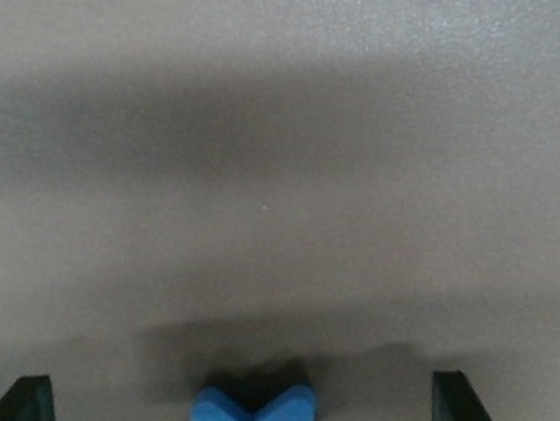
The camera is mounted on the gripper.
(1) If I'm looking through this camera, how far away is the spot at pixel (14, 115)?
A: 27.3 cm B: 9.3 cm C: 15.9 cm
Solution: C: 15.9 cm
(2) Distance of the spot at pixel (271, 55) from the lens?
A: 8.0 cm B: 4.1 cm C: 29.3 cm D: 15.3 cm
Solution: D: 15.3 cm
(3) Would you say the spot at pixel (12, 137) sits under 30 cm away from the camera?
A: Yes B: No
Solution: A: Yes
